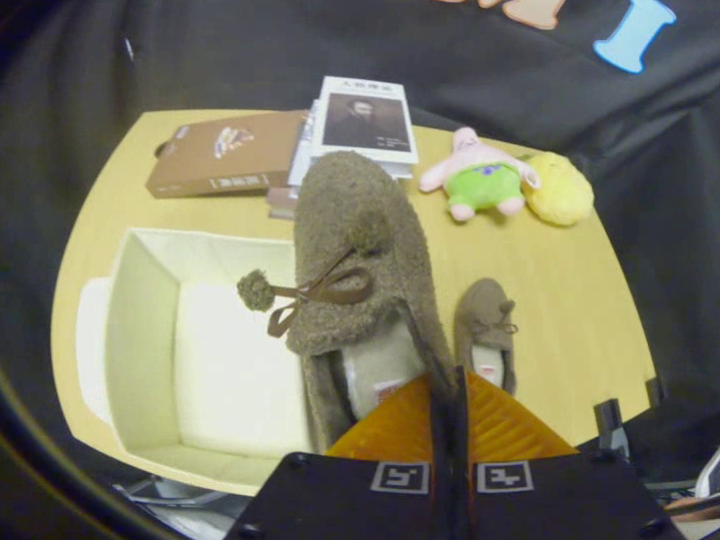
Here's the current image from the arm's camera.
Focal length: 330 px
the pink toy @ (479, 175) distance to camera = 516 millimeters.
the brown carton @ (221, 161) distance to camera = 488 millimeters.
the yellow toy @ (559, 187) distance to camera = 552 millimeters.
the table @ (568, 306) distance to camera = 518 millimeters.
the book @ (363, 121) distance to camera = 515 millimeters.
the point at (580, 16) distance to camera = 405 millimeters.
